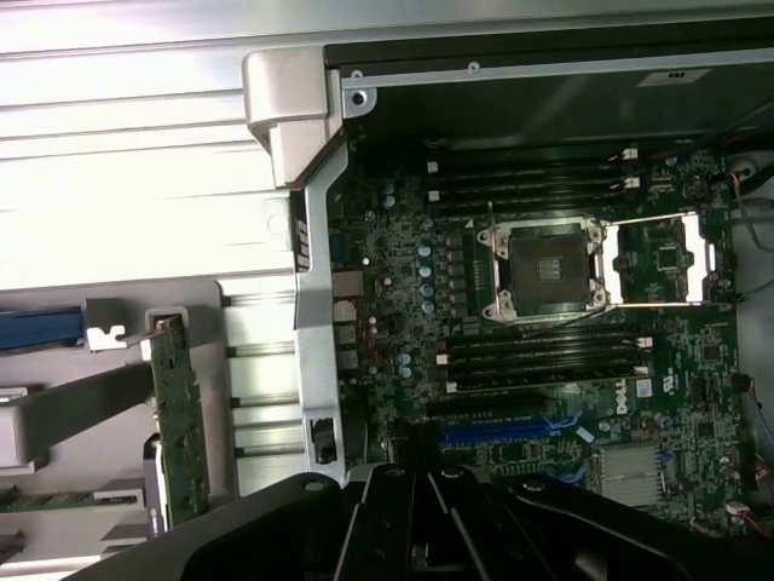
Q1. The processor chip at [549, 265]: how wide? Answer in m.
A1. 0.056

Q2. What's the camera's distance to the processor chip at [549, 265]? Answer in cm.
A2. 35.0

